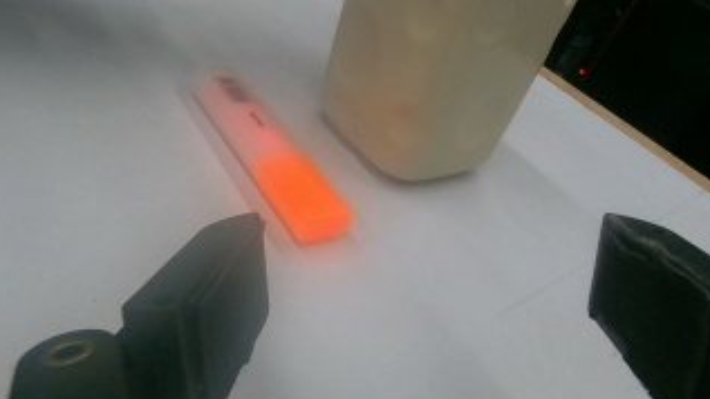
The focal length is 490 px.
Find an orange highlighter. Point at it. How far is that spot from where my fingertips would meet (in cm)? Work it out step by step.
Where the fingertips would meet: at (429, 259), depth ~ 11.2 cm
Orange highlighter: at (314, 214), depth ~ 18.4 cm
Ahead = object depth - fingertip depth = 18.4 - 11.2 = 7.2 cm
Right of the fingertips ~ -3.8 cm
Down from the fingertips ~ -1.3 cm
Distance = sqrt(ahead**2 + right**2 + down**2) = sqrt(7.2**2 + (-3.8)**2 + (-1.3)**2) = 8.2 cm
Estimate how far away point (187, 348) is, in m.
0.066
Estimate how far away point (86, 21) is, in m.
0.261
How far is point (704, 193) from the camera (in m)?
0.374
